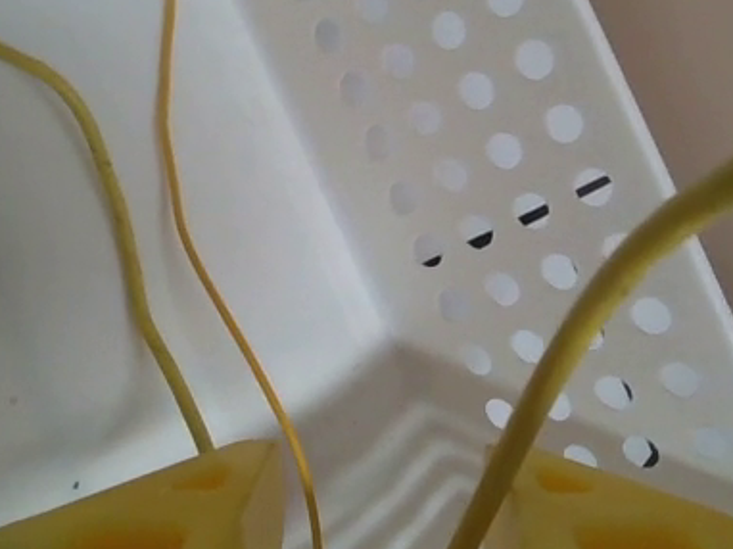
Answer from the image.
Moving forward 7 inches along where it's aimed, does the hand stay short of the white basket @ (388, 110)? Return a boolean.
False
